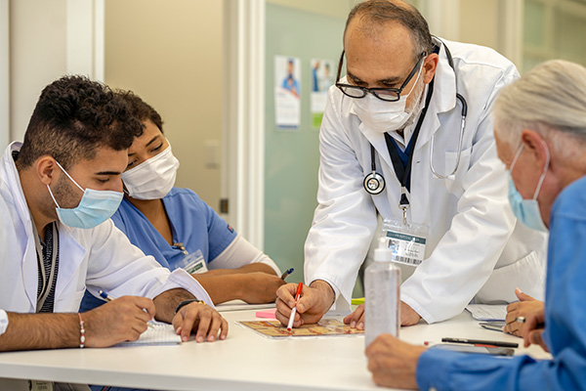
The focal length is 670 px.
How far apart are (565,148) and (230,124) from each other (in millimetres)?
2534

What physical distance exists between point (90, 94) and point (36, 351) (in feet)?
2.26

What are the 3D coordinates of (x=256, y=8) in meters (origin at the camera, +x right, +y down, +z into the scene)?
(-0.19, -0.95, 3.40)

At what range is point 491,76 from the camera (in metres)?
1.97

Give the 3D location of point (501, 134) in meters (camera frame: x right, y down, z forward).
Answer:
(0.37, -0.11, 1.19)

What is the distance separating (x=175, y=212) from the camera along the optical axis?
255 centimetres

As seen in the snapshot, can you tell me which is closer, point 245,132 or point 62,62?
point 62,62

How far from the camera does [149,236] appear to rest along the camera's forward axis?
2.38 meters

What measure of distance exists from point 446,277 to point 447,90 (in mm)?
580

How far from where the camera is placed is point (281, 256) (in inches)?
143

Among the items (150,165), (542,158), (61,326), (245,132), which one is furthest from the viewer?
(245,132)

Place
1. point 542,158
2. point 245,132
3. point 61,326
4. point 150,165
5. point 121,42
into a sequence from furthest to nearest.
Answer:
point 121,42, point 245,132, point 150,165, point 61,326, point 542,158

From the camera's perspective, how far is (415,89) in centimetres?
196

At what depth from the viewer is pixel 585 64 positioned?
193 inches

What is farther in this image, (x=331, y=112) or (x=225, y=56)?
(x=225, y=56)

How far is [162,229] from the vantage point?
97.3 inches

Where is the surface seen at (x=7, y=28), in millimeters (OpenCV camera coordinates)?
(-1030, -601, 2410)

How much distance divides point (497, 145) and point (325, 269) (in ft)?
2.78

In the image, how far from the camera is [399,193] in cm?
211

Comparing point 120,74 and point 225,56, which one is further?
point 120,74

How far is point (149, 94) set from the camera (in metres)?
4.41

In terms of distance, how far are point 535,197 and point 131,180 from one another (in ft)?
5.07

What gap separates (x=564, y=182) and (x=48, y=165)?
1.27 metres
